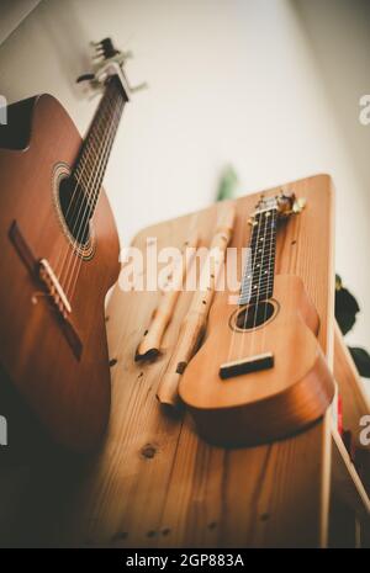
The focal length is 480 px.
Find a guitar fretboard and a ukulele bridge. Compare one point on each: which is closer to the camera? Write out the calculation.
Guitar fretboard: at (260, 259), depth ≈ 93.6 cm
Ukulele bridge: at (247, 365), depth ≈ 72.9 cm
Compare the depths: 72.9 < 93.6
Closer to the camera: ukulele bridge
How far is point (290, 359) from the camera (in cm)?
71.0
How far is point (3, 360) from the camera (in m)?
0.637
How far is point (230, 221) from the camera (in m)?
1.085
